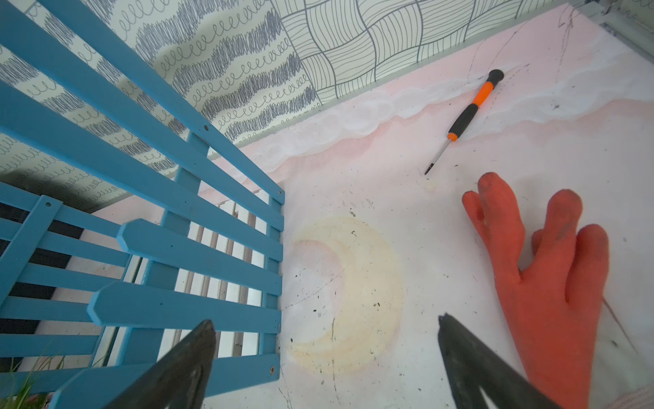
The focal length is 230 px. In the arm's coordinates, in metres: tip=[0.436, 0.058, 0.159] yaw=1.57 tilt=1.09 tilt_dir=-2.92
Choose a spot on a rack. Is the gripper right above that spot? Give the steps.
Rack: pixel (198, 251)
Spot straight below the gripper: (387, 348)
Offset right in the image ≈ -0.117 m
Offset up in the image ≈ 0.058 m
Image right, in the arm's axes = (cos(yaw), sin(yaw)) = (cos(1.57), sin(1.57)) = (0.001, 1.000)
Image up, in the arm's axes = (-sin(yaw), cos(yaw)) = (-1.000, 0.001)
Move = offset right · image right + offset up · image up = -0.117 · (0.001, 1.000) + 0.058 · (-1.000, 0.001) = (-0.058, -0.117) m
Goal = tip + move = (0.436, 0.058) + (-0.058, -0.117) = (0.378, -0.059) m
Distance to move = √((-0.058)² + (-0.117)²) = 0.131 m
Lined up (within 0.02 m)? 0.131 ≥ 0.02, so no
